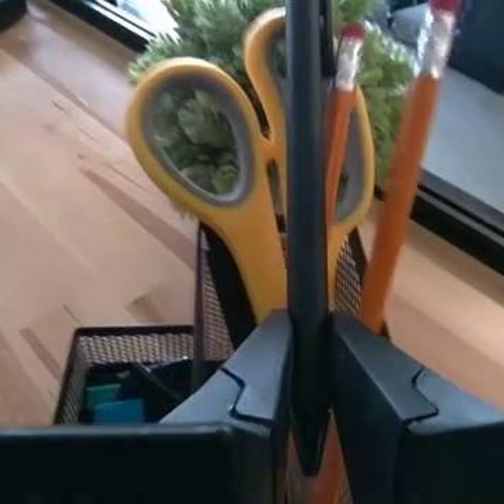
- Suppose a caption reads 'the yellow-handled scissors @ (220, 156) appears on the right side of the dark pen @ (303, 168)'. Is the caption correct?
(1) yes
(2) no
- (2) no
- Which of the two gets the larger horizontal pixel coordinate, the yellow-handled scissors @ (220, 156) or the dark pen @ (303, 168)?
(1) the yellow-handled scissors
(2) the dark pen
- (2) the dark pen
- In the OpenGL convention, where the camera looks down the negative z axis, which object has a z value nearer to zero, the yellow-handled scissors @ (220, 156) or the dark pen @ (303, 168)?
(1) the yellow-handled scissors
(2) the dark pen
- (2) the dark pen
